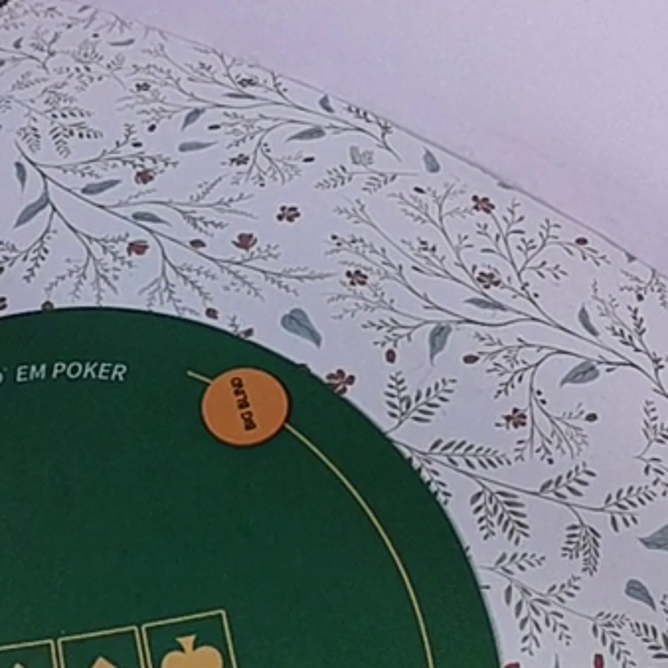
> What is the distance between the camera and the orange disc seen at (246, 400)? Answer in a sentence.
The orange disc seen at (246, 400) has a depth from the camera of 38.2 cm.
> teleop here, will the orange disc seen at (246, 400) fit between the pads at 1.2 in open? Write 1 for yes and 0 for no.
0
